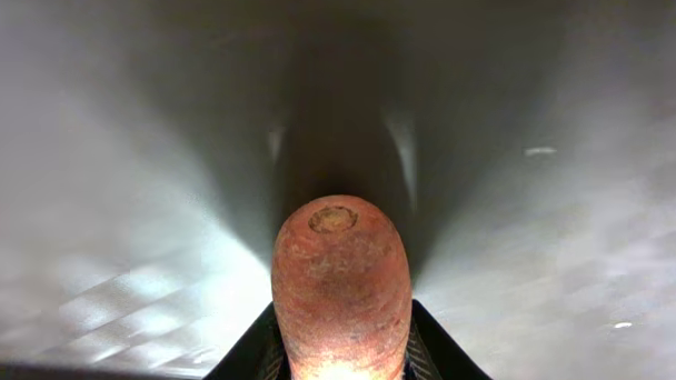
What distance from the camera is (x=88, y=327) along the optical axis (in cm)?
10.4

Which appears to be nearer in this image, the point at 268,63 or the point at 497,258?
the point at 268,63

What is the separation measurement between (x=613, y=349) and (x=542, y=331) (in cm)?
3.5

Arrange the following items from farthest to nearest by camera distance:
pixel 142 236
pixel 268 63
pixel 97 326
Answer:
pixel 97 326 → pixel 142 236 → pixel 268 63

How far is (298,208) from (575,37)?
0.061 meters

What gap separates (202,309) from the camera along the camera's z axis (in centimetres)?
10.1

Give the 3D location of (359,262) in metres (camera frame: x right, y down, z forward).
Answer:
(0.004, 0.014, 0.069)

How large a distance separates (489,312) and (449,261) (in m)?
0.030

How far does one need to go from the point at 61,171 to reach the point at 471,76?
81 mm

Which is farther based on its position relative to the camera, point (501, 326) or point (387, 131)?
point (501, 326)

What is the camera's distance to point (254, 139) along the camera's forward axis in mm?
70

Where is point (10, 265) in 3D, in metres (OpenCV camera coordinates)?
(-0.078, 0.018, 0.087)

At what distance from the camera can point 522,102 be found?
0.067 m

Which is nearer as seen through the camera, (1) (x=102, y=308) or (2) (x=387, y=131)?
(2) (x=387, y=131)

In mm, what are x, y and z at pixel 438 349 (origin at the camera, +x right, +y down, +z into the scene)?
(19, 29, 66)

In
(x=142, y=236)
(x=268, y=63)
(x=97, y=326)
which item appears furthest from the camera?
(x=97, y=326)

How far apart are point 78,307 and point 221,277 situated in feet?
0.137

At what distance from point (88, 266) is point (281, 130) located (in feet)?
0.203

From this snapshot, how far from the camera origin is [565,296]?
0.105 metres

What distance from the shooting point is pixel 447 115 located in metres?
0.068

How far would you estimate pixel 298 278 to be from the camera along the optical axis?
2.75 inches

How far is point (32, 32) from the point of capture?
57 mm

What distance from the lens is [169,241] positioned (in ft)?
0.277
